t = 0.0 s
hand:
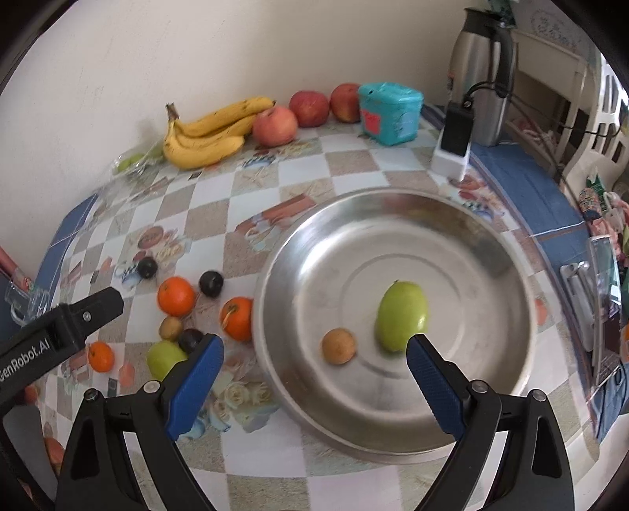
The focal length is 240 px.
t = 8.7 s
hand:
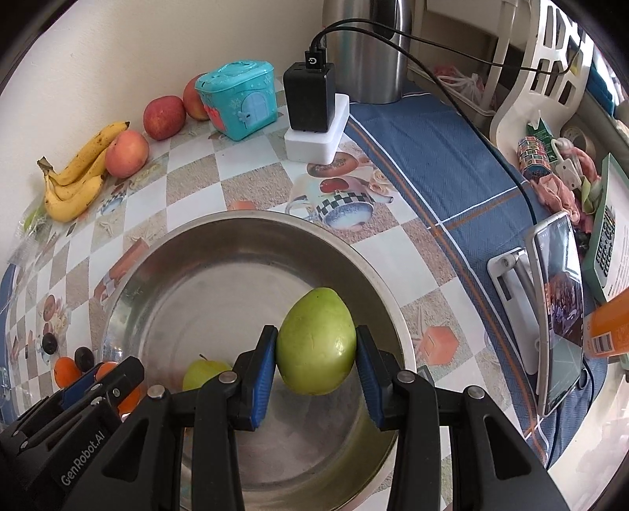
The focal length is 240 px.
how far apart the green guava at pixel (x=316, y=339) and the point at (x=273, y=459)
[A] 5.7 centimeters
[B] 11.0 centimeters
B
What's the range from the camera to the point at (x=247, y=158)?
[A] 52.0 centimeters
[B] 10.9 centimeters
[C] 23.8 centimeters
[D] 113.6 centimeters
C
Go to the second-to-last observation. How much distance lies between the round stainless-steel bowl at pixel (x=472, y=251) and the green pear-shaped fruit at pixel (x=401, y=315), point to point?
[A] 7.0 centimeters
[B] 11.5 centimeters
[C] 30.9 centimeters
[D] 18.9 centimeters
B
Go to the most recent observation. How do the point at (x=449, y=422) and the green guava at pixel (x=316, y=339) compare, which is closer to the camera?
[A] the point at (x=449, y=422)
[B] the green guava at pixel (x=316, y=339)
A
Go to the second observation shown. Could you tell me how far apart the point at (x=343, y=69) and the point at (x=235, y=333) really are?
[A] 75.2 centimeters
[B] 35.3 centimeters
B
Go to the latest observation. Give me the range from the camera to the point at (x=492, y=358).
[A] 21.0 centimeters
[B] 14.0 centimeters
B
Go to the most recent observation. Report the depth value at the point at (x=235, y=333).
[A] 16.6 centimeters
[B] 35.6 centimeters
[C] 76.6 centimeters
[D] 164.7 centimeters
A
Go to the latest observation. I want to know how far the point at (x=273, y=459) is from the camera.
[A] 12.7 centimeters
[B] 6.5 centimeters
A
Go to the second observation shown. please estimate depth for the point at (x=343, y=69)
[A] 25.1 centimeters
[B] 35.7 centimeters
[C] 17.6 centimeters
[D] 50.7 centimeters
A
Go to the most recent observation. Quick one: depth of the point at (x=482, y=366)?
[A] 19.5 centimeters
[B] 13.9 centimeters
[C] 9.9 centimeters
B
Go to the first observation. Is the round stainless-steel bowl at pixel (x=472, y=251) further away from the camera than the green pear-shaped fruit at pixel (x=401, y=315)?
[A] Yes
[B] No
A
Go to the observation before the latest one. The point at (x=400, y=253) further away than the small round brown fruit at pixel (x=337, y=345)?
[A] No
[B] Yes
B
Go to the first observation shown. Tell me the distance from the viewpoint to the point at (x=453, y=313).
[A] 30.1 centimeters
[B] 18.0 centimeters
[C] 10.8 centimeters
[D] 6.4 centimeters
B
